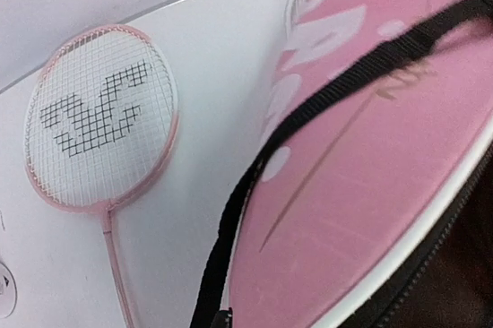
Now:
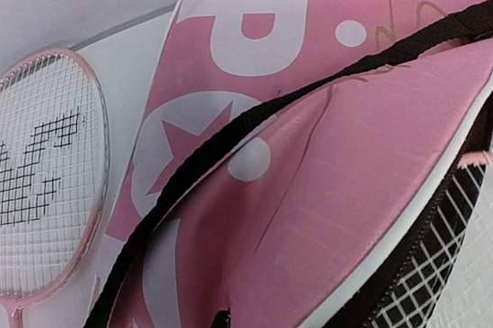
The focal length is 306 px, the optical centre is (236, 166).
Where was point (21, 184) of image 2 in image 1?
[101, 117]
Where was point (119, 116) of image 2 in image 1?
[180, 61]
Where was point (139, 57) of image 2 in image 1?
[185, 25]
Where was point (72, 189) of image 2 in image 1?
[151, 110]
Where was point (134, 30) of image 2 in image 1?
[175, 8]
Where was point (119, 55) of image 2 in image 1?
[168, 24]
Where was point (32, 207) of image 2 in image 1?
[116, 130]
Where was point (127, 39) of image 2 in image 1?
[172, 14]
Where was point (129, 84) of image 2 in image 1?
[182, 41]
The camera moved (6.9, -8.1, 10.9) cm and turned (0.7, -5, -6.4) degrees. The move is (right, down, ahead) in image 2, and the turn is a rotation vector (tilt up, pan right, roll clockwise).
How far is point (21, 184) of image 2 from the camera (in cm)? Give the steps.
Same point in image 1: (101, 117)
Lens distortion: too large to triangulate
Depth ≈ 21.8 cm
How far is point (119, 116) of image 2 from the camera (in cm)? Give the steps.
Same point in image 1: (180, 61)
Lens distortion: too large to triangulate
Depth ≈ 22.3 cm
